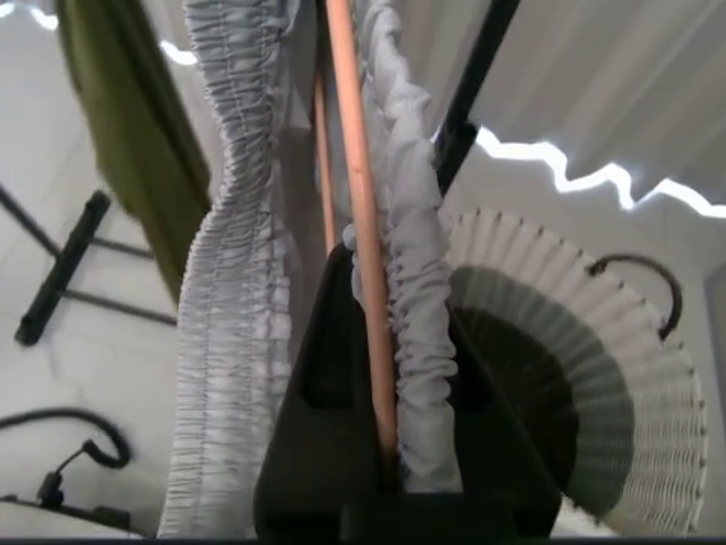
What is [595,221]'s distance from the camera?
1439 millimetres

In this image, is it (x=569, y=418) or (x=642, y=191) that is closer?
(x=569, y=418)

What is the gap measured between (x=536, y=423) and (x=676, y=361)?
34.1 centimetres

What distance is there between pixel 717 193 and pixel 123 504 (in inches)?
68.46

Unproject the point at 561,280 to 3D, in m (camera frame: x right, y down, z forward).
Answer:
(0.340, 0.013, 0.857)

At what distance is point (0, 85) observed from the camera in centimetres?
130.4

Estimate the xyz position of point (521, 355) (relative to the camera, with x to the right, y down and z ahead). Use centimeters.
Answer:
(33.4, 17.4, 105.9)

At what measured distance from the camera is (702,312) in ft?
4.470

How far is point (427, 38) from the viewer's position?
3.786 ft

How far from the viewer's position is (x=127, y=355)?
1.061 metres

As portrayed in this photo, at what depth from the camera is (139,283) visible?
1.129m

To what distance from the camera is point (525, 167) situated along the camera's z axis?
1.472 metres

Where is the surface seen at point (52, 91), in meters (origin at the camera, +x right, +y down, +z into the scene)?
(-0.884, -0.515, 1.321)

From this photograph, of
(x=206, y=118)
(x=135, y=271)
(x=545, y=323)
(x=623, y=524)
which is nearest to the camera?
(x=623, y=524)

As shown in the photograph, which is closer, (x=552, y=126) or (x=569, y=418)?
(x=569, y=418)

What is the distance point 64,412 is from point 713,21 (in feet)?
5.129

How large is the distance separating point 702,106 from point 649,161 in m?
0.220

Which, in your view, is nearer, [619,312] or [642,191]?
[619,312]

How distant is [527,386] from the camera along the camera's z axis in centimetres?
105.5

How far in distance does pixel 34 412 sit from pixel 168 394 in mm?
278

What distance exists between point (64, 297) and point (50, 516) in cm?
56.0

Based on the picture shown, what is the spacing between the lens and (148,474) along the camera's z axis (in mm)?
968

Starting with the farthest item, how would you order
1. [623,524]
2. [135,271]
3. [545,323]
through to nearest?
1. [135,271]
2. [545,323]
3. [623,524]
